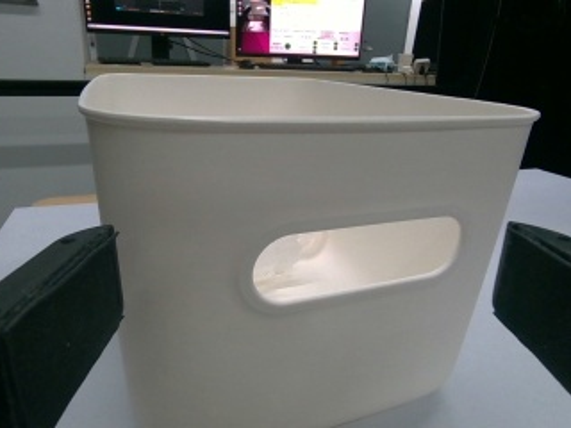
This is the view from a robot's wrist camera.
**Compare the depth of the spot at (304, 22) and the bin located at (182, 268). Which is farther?
Options: the spot at (304, 22) | the bin located at (182, 268)**
the spot at (304, 22)

**how far apart the spot at (434, 391) and the bin located at (182, 268)
Options: 0.37 m | 0.25 m | 0.17 m | 0.11 m**
0.17 m

**Pick the nearer of the spot at (20, 186) and the spot at (446, 148).
Options: the spot at (446, 148) | the spot at (20, 186)**
the spot at (446, 148)

**Which is nearer to us in this shot, the spot at (74, 136) or the spot at (434, 391)?
Options: the spot at (434, 391) | the spot at (74, 136)**
the spot at (434, 391)

**Which is more close to camera, the spot at (329, 36) or the spot at (2, 127)?
Options: the spot at (2, 127) | the spot at (329, 36)**
the spot at (2, 127)

**what is distance between the spot at (329, 36) and the spot at (74, 136)
Options: 2.07 m | 1.13 m**
1.13 m

